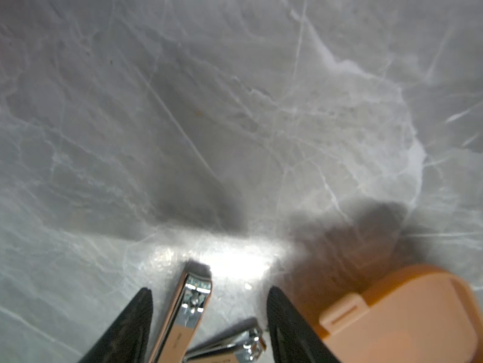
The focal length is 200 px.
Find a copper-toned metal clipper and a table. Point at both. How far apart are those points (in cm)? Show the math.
Copper-toned metal clipper: pixel (188, 314), depth: about 12.0 cm
Table: pixel (231, 261), depth: about 12.2 cm
Offset across the image: about 3.9 cm
Depth offset = 12.2 - 12.0 = 0.2 cm
Distance = sqrt(offset across the image^2 + depth offset^2) = sqrt(3.9^2 + 0.2^2) = 3.9 cm
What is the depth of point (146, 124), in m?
0.10
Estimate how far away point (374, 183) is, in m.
0.11
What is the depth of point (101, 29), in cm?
9.5
